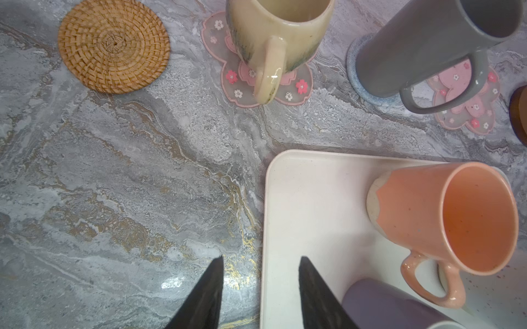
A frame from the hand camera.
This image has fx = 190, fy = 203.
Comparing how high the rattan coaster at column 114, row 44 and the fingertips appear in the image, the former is higher.
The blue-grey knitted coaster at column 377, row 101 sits 10.7 in from the gripper's fingertips.
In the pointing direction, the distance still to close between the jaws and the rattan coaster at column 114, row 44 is 6.9 in.
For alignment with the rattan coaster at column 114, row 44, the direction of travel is left.
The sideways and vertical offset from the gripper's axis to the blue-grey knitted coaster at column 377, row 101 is 6.7 in right and 1.6 in up.
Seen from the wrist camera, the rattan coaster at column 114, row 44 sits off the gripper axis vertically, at 4.1 in up.
